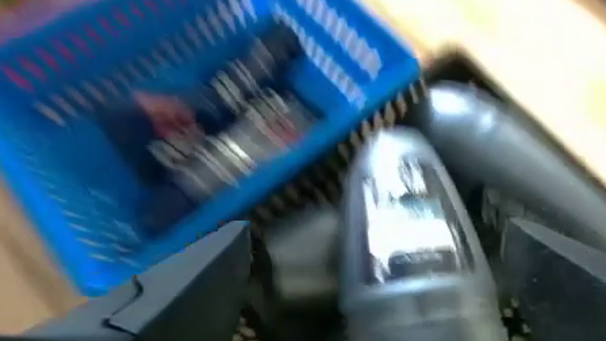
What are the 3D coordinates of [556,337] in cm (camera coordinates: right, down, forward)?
(5.0, 3.3, 8.1)

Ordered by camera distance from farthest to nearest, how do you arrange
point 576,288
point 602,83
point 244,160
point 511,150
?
point 602,83 > point 244,160 > point 511,150 > point 576,288

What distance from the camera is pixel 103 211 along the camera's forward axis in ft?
0.682

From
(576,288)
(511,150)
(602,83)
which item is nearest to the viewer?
(576,288)

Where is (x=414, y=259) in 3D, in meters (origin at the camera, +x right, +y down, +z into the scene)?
(0.031, 0.025, 0.120)

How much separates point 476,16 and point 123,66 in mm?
209

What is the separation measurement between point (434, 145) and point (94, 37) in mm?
155

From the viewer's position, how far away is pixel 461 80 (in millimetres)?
194

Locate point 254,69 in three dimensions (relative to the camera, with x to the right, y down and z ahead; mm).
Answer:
(-22, -48, 214)

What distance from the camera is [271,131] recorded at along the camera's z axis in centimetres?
21.6

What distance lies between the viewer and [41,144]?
0.205m

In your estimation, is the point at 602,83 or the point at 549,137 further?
the point at 602,83

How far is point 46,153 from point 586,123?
28.2 cm

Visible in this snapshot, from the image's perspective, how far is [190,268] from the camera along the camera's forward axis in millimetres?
80

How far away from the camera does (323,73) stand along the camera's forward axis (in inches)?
9.32

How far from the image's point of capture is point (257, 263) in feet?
0.586

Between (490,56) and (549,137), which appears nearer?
(549,137)

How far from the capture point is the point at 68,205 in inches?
6.92

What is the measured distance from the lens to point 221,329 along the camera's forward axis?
8.9cm

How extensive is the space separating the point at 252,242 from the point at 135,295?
0.108m

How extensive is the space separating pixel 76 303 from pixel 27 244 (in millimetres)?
36

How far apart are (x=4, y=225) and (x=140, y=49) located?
0.101 meters

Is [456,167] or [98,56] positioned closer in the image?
[456,167]
